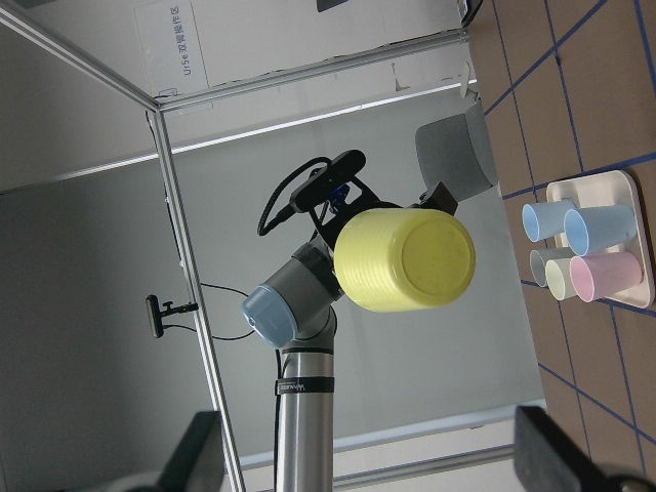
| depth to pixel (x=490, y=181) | 2.06 meters |
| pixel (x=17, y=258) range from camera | 2.64 meters |
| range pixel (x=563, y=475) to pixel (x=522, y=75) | 1.07 meters |
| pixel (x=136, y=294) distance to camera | 2.61 meters |
